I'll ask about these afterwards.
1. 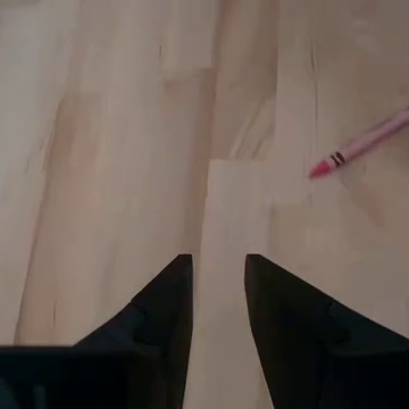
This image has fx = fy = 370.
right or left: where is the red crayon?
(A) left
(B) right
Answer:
(B) right
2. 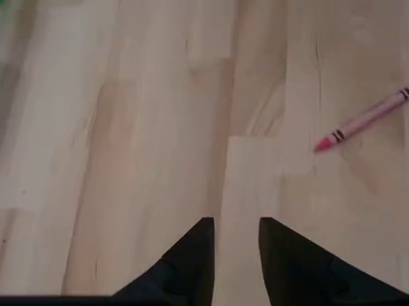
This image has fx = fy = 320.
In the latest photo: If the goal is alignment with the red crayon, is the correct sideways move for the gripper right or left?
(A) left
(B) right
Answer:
(B) right
